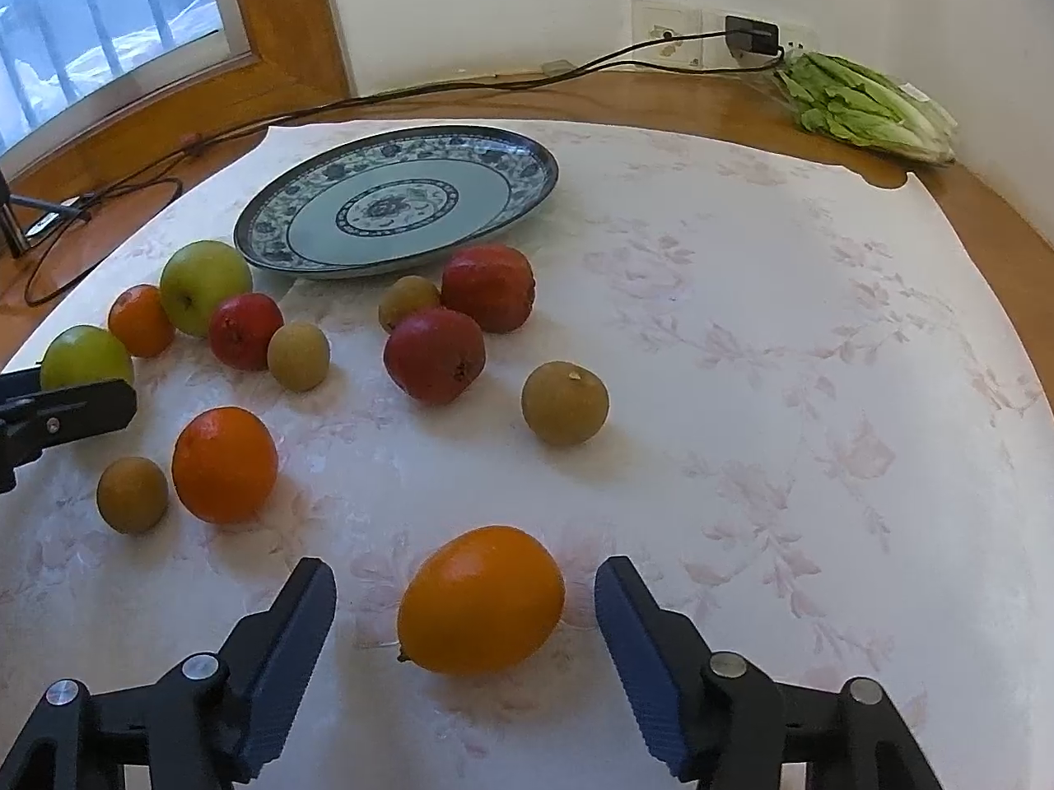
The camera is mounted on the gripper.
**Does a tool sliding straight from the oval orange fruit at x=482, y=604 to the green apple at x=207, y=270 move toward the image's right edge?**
No

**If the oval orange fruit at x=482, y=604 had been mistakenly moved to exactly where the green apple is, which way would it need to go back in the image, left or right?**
Right

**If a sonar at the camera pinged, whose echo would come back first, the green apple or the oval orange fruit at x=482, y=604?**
The oval orange fruit

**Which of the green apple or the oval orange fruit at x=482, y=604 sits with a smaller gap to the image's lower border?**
The oval orange fruit

